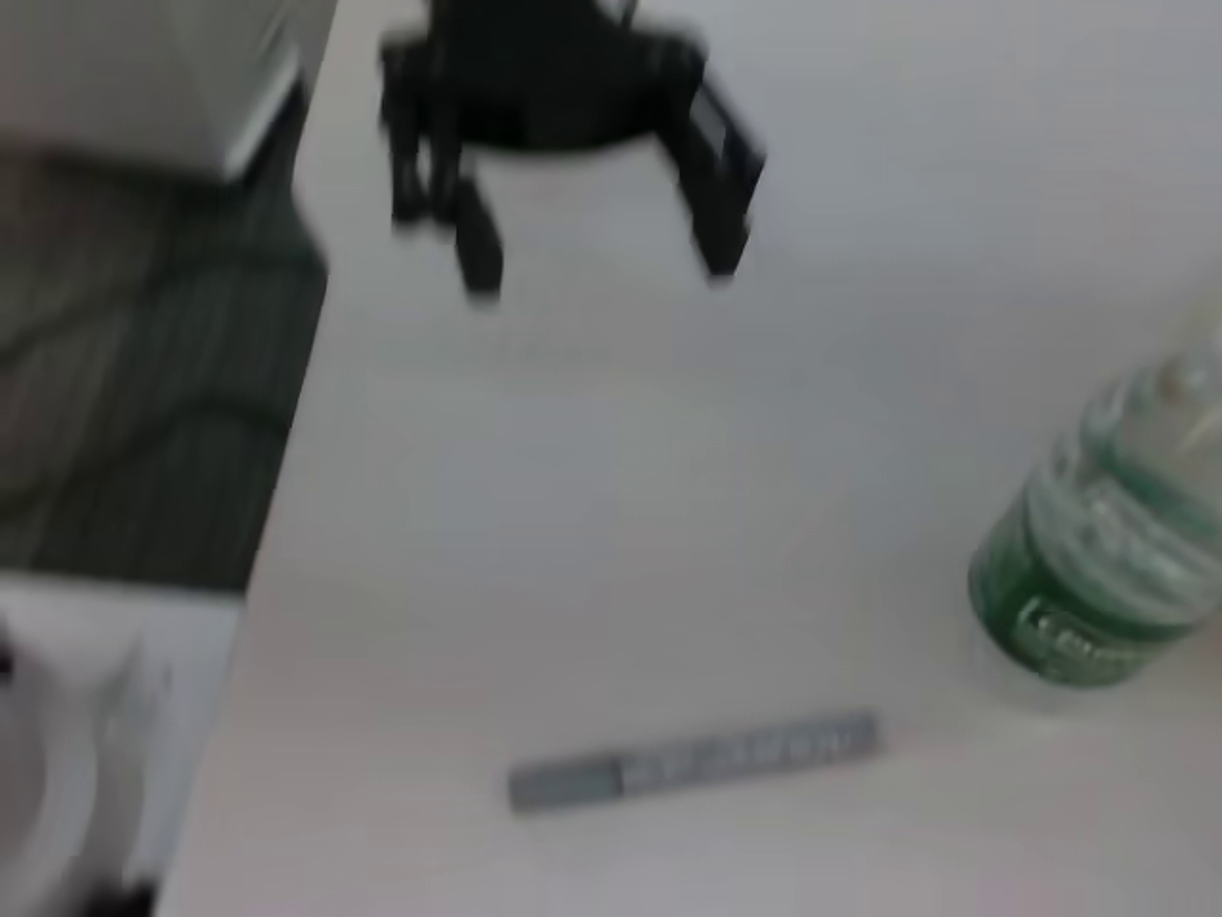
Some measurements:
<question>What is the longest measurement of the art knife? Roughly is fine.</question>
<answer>approximately 5 in</answer>
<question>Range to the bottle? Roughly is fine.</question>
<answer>approximately 11 in</answer>
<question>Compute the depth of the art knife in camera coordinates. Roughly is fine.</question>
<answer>approximately 14 in</answer>
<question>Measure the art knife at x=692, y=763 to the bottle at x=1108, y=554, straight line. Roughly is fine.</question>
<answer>approximately 5 in</answer>
